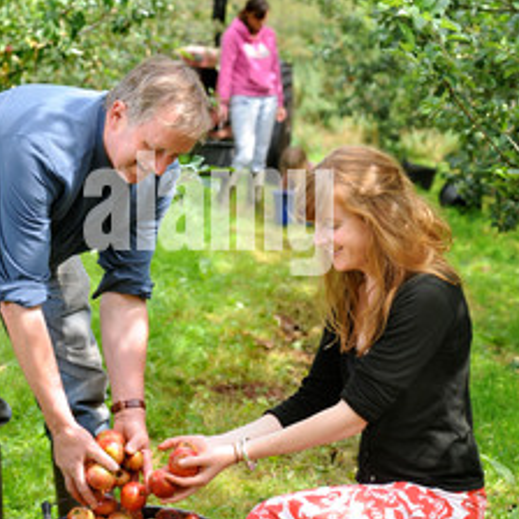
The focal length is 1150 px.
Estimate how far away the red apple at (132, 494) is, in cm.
319.3
